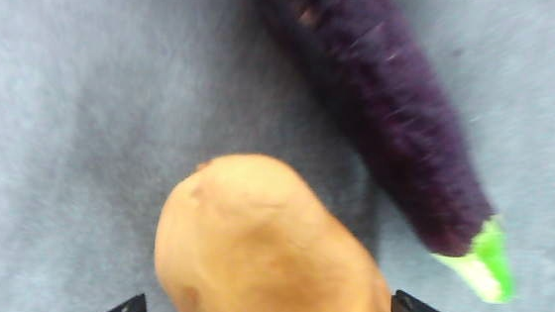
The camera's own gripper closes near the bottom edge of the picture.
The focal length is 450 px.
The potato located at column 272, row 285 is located 0.7 centimetres from the end effector's fingertips.
